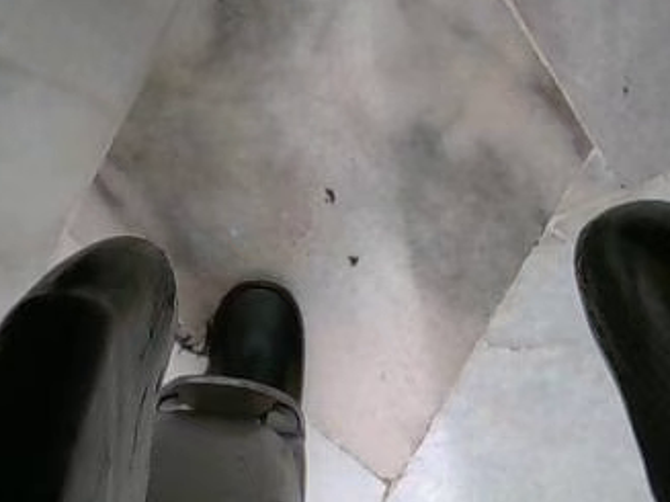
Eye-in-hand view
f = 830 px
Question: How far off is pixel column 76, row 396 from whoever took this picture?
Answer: 6.3 cm

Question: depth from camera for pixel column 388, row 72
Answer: 60.2 cm

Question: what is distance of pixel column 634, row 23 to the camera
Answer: 60.9 cm

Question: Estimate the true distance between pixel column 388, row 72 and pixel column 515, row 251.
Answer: 15.9 cm

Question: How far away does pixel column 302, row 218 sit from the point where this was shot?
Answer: 60.7 cm

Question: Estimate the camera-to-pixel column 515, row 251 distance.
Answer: 61.9 cm

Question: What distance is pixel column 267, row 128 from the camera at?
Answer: 60.0 cm

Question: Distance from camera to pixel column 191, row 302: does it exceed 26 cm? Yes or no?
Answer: yes

